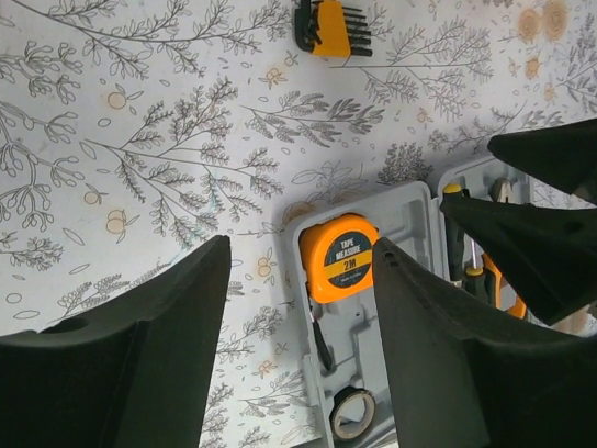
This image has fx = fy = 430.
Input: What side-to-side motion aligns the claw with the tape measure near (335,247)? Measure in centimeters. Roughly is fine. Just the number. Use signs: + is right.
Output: +2
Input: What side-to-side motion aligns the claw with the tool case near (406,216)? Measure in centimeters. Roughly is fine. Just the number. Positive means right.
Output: +8
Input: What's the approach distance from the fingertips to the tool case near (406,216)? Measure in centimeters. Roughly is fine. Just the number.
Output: 11
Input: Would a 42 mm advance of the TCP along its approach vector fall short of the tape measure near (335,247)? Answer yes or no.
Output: yes
